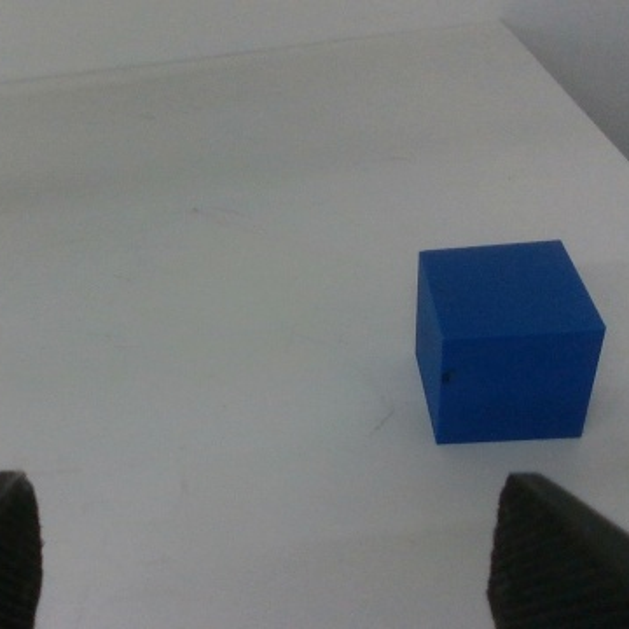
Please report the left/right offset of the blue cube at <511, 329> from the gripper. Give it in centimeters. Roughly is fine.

Right 8 centimeters

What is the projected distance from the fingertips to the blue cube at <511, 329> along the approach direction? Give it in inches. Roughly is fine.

5 inches

